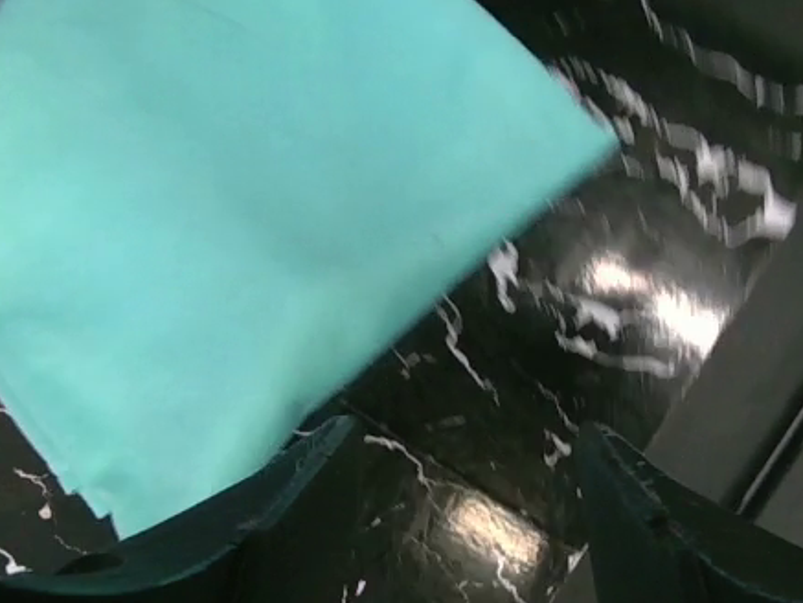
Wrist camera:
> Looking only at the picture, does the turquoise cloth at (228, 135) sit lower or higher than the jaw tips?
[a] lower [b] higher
[b]
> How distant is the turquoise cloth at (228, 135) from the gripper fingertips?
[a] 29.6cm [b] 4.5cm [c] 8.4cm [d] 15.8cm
[d]
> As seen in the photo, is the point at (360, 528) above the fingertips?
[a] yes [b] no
[b]
